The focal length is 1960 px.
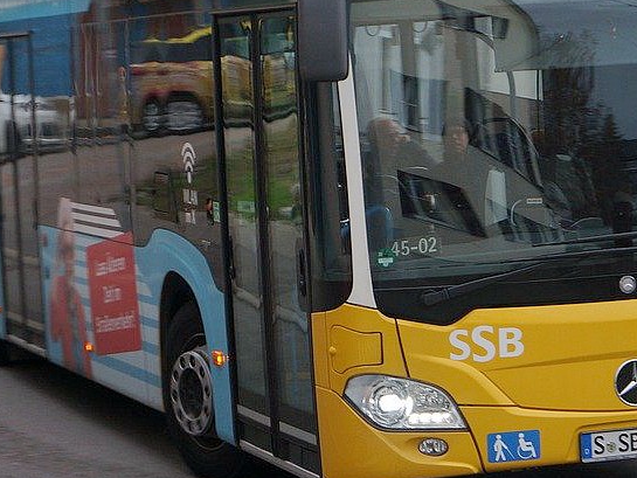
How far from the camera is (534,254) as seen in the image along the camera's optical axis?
7452 mm

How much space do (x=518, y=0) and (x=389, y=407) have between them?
1644 millimetres

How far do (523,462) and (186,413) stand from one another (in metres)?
2.49

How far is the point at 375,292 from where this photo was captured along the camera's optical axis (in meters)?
7.42

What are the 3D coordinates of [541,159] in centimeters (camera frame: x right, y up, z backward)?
(85, 30, -744)

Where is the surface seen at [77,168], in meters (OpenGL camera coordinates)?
(-1.36, 0.40, -11.17)

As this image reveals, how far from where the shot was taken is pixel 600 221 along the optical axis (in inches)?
297

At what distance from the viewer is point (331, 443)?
762 centimetres

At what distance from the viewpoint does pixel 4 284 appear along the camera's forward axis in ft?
43.6

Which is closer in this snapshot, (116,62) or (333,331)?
(333,331)

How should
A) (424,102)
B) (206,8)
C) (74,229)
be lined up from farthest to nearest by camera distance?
(74,229) > (206,8) > (424,102)

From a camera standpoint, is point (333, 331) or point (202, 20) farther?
point (202, 20)

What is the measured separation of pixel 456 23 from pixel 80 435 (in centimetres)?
450

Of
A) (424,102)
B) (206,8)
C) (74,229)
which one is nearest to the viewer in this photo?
(424,102)

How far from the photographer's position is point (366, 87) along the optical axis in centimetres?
740

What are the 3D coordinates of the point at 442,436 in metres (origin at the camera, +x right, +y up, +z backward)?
(0.47, -0.75, -7.45)

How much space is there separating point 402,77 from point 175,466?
326cm

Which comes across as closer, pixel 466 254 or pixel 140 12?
pixel 466 254

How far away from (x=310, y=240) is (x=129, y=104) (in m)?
2.76

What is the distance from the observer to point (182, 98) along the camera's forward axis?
927 centimetres

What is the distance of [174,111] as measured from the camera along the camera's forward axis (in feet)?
30.8

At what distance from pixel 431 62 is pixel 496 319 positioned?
1.01 metres

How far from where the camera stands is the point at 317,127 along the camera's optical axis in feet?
24.7
